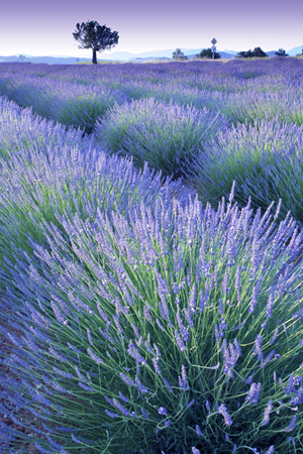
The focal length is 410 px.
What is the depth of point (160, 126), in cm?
282.3
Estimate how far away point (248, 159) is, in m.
2.335
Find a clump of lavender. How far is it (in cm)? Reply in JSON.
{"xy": [159, 133], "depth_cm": 285.7}
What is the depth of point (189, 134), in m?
2.833
